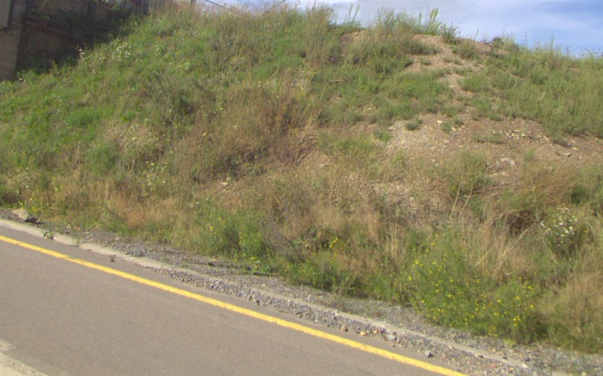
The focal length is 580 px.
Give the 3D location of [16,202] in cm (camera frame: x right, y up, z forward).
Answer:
(-516, -26, 1010)

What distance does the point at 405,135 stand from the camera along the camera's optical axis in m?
11.8

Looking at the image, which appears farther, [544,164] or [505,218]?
[544,164]

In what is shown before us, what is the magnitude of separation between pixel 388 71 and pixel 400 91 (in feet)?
4.18

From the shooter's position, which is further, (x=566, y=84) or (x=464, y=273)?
(x=566, y=84)

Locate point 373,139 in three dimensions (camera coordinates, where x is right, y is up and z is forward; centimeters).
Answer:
(141, 94, 1155)

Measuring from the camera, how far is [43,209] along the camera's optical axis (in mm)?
9214

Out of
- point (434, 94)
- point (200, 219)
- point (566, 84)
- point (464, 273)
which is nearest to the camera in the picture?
point (464, 273)

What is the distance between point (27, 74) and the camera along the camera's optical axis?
1732 centimetres

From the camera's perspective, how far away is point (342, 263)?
276 inches

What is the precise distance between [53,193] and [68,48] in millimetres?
10600

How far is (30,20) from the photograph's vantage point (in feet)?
57.4

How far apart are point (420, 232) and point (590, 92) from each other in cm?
876

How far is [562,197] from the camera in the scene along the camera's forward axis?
906 centimetres

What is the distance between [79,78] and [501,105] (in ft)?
38.3

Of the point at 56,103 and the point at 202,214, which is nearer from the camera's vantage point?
the point at 202,214

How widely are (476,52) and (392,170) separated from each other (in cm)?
636

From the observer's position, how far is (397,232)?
29.4 feet

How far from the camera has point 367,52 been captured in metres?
15.0

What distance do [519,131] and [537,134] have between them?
0.33 metres

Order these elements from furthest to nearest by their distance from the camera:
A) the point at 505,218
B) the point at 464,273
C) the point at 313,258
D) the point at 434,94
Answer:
the point at 434,94, the point at 505,218, the point at 313,258, the point at 464,273

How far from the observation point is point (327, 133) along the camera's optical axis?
1164cm

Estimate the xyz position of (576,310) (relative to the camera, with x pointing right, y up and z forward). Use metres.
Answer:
(2.79, -1.19, 6.25)
